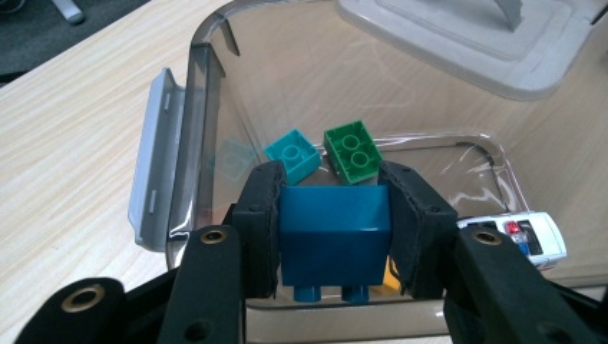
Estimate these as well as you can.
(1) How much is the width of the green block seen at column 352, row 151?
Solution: about 3.5 centimeters
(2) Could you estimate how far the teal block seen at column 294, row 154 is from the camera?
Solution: about 24.3 centimeters
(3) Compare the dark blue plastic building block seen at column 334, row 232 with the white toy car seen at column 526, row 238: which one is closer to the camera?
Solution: the dark blue plastic building block
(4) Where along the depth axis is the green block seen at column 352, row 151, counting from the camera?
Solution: about 23.6 centimeters
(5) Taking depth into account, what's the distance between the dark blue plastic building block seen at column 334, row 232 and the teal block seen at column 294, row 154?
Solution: about 15.7 centimeters
